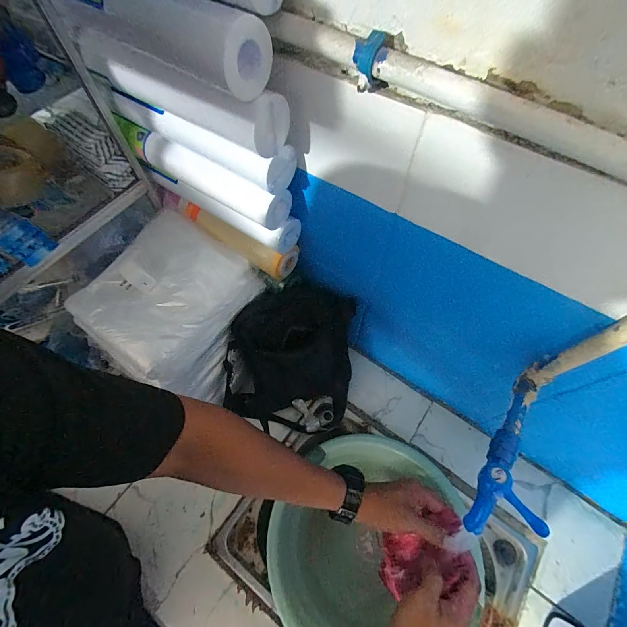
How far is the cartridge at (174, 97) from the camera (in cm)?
36.2
